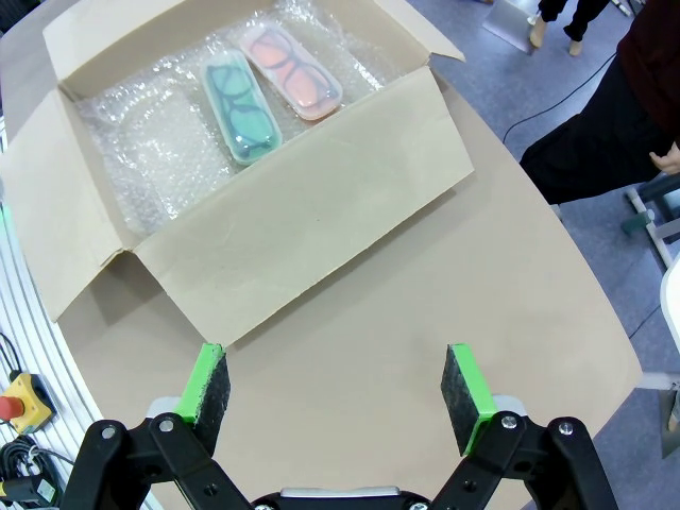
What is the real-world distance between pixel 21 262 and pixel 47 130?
188mm

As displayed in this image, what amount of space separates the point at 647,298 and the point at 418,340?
4.989ft

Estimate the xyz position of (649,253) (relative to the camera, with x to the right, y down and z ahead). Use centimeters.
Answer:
(138.6, -4.1, 131.6)

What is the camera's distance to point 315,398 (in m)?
0.380

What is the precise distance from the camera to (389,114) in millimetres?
358

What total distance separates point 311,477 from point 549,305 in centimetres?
33.7

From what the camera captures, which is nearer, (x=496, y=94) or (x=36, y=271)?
(x=36, y=271)

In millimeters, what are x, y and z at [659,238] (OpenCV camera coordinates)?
(1422, -107, 1279)

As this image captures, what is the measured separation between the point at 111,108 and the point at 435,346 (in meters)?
0.498

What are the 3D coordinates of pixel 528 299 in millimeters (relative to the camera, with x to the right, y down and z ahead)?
(221, 43, 412)

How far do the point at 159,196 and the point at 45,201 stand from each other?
0.140 metres

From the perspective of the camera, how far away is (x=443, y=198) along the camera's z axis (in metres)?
0.433

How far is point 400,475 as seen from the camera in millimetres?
366

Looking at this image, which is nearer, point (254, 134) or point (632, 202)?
point (254, 134)

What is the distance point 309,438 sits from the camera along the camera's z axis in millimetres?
371

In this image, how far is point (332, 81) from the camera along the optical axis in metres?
0.444

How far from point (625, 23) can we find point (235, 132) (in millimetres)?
2883

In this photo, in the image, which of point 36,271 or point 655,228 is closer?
point 36,271

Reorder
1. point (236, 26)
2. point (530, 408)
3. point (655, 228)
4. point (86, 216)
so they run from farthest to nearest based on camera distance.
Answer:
point (655, 228) → point (236, 26) → point (530, 408) → point (86, 216)

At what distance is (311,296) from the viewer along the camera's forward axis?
40.2cm

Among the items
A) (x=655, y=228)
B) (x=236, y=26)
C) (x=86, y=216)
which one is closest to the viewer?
(x=86, y=216)

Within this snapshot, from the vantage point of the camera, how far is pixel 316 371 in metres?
0.387

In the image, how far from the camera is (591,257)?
1294 millimetres
